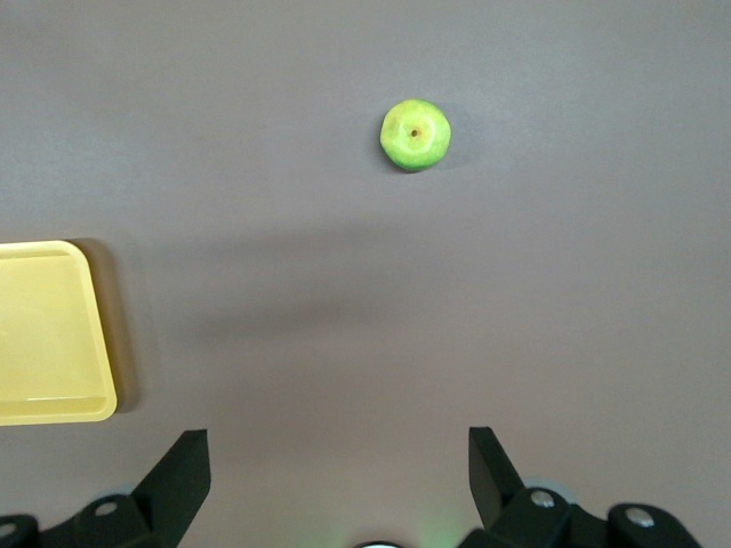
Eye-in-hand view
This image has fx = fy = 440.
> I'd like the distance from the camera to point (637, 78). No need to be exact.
In this image, the depth of point (637, 78) is roughly 52 cm.
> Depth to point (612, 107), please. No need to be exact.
Along the camera's viewing axis, point (612, 107) is 53 cm out.
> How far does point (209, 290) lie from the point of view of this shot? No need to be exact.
Judging by eye, point (209, 290) is 61 cm from the camera.
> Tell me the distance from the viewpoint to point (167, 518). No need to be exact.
The depth of point (167, 518) is 12 cm.
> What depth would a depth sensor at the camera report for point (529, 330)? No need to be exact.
From the lens, point (529, 330) is about 60 cm away.
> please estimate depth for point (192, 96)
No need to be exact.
In this image, the depth of point (192, 96) is roughly 55 cm.
